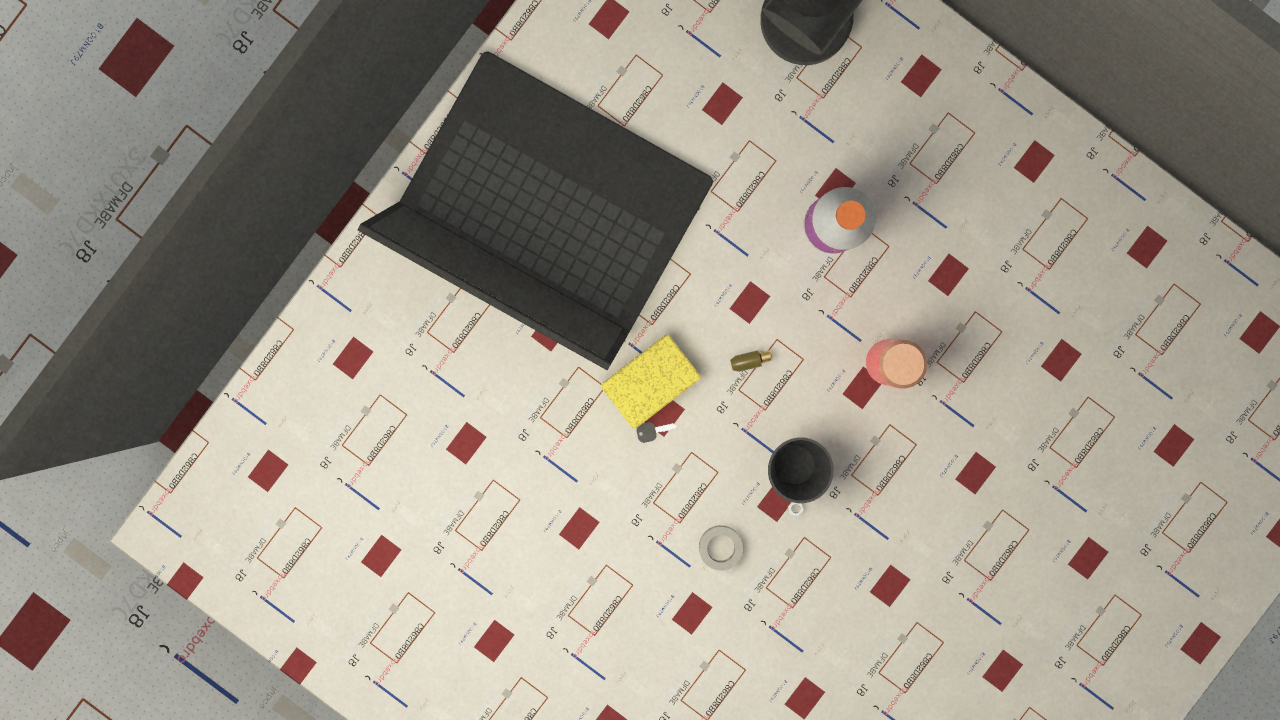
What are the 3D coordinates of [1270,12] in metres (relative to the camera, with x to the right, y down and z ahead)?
(0.949, -0.523, 3.032)

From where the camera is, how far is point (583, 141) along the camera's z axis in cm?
230.9

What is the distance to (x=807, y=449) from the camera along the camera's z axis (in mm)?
2319

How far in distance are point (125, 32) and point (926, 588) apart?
59.60 inches

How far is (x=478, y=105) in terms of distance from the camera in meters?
2.308

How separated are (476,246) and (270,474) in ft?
1.169

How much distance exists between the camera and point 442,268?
2.137 metres

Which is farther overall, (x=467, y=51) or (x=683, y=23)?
(x=467, y=51)

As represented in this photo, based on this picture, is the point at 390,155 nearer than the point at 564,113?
No

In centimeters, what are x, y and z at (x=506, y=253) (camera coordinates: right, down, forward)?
(-15.3, -12.2, 231.0)

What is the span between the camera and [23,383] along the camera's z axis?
3.042m

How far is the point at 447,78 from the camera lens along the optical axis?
119.45 inches

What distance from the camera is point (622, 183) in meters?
2.310

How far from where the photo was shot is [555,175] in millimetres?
2309

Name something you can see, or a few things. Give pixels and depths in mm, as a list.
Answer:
- can [896, 363]: 2191 mm
- laptop [544, 210]: 2310 mm

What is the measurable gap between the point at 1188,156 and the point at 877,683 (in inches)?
27.30

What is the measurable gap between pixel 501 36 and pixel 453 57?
730mm
